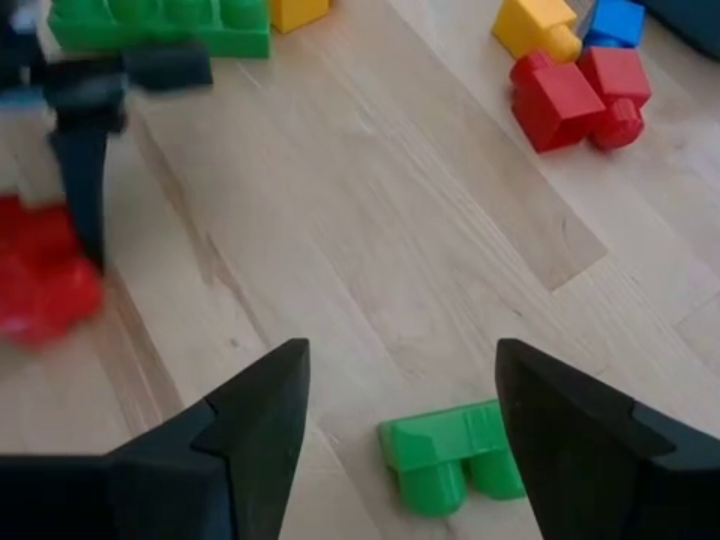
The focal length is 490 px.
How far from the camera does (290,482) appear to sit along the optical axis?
8.8cm

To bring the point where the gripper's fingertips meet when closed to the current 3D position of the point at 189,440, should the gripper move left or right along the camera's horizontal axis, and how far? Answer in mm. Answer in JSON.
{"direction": "left", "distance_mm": 32}

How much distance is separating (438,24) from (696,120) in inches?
7.30

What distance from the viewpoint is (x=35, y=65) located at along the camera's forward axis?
0.192m

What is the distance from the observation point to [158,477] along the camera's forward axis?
42 millimetres

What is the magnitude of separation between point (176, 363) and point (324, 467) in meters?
0.083

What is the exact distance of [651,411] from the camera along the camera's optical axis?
2.79 inches

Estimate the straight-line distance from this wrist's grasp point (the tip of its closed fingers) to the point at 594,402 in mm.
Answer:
44

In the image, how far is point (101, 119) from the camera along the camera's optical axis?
0.650ft

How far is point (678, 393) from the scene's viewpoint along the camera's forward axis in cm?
24.4

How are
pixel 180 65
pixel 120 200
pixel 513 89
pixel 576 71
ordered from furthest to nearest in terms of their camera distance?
1. pixel 513 89
2. pixel 576 71
3. pixel 120 200
4. pixel 180 65

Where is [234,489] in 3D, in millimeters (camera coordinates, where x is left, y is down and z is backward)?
(16, 28, -60)

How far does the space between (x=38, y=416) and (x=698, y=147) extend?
40.3cm

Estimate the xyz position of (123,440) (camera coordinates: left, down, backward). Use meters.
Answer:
(0.103, 0.074, -0.209)

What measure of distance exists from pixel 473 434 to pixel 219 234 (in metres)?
0.158

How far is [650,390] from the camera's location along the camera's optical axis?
9.55 inches

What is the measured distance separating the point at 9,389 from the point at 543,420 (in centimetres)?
23.0

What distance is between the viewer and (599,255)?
27.2cm

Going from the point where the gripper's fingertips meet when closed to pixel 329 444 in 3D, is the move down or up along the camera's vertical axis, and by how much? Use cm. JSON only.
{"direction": "down", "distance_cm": 5.9}

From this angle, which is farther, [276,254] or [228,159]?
[228,159]

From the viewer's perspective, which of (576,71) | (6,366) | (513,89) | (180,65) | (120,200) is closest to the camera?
(180,65)

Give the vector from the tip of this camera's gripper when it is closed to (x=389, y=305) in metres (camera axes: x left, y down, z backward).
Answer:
(-0.005, -0.001, -0.139)

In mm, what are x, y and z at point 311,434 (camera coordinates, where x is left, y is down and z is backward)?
(22, 74, -218)

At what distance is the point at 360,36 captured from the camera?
1.065 ft

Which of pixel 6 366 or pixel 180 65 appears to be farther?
pixel 6 366

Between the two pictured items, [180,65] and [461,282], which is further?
[461,282]

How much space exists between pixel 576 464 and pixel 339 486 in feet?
0.517
